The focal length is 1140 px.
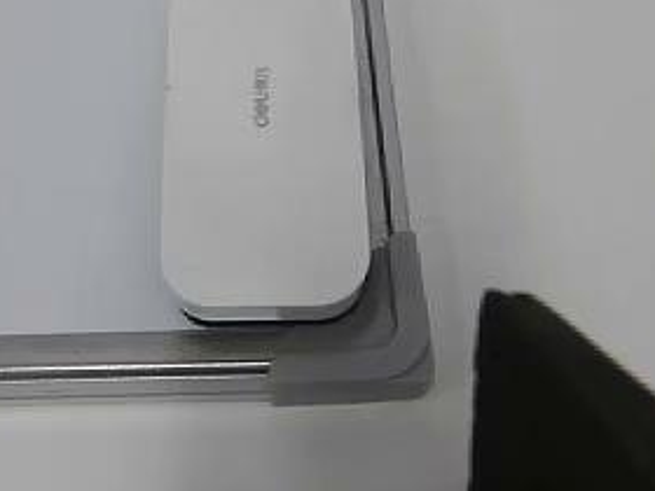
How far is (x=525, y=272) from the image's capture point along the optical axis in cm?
37.0

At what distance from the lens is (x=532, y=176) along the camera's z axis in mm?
387

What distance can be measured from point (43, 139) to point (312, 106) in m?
0.097

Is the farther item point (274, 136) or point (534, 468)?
point (274, 136)

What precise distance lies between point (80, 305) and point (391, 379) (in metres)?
0.098

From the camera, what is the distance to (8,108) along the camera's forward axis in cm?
39.0

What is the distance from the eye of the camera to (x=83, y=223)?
14.52 inches

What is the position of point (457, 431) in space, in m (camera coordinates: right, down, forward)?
(0.037, 0.053, 0.346)

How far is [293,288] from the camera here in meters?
0.327

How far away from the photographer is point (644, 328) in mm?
362

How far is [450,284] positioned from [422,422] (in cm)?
4.6

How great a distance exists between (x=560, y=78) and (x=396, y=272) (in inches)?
4.07

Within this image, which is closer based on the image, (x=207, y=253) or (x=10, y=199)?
(x=207, y=253)

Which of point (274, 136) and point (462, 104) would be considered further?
point (462, 104)

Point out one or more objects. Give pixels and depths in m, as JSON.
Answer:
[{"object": "white eraser", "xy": [260, 139], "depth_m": 0.351}]

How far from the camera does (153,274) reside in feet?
1.184

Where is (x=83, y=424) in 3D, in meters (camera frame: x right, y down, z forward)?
(-0.073, 0.053, 0.342)

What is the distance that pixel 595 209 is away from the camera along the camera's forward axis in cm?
38.2
